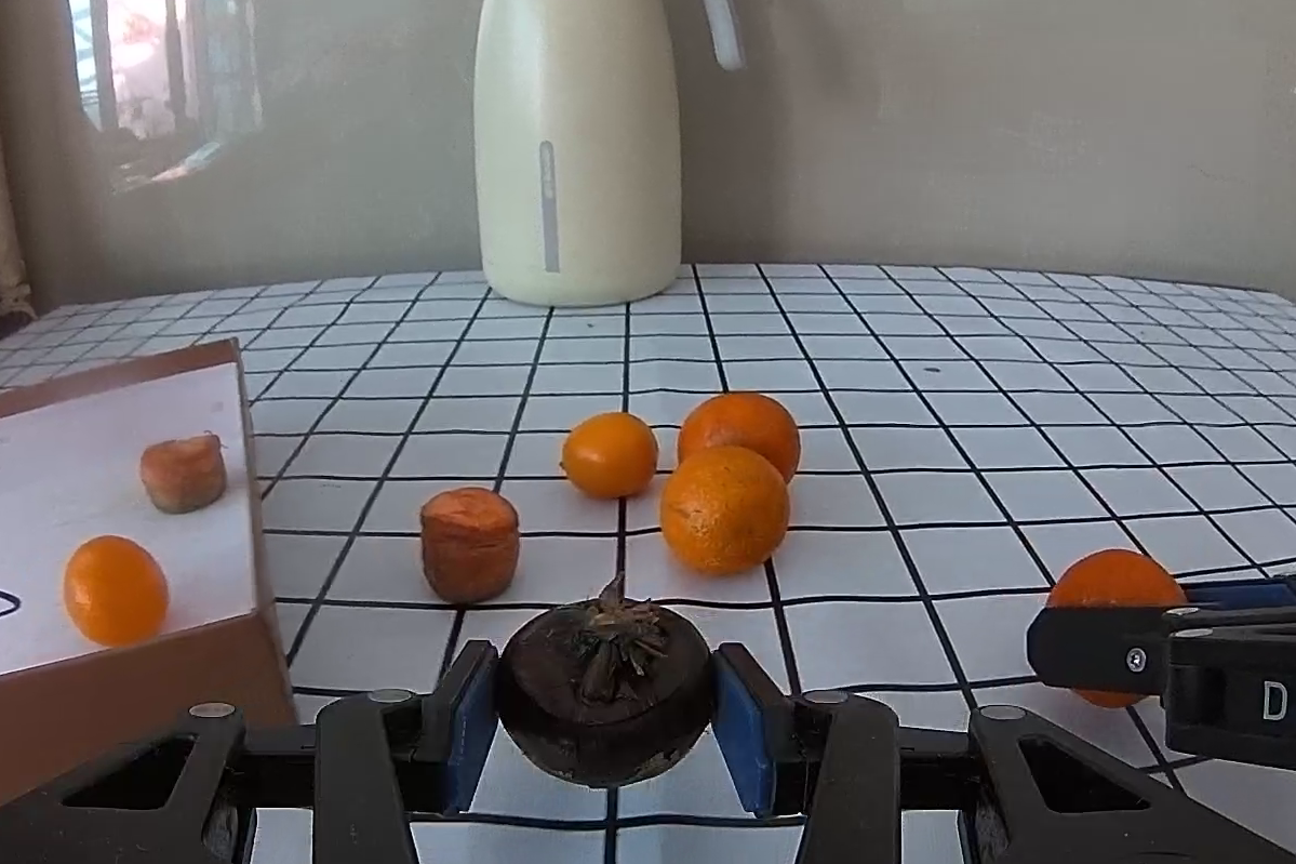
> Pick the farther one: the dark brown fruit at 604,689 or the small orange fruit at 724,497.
the small orange fruit
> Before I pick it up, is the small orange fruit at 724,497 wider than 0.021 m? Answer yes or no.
yes
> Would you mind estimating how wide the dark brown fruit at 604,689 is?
3.7 cm
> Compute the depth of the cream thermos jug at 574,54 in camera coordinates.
42.3 cm
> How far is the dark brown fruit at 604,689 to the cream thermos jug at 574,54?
40.3 cm
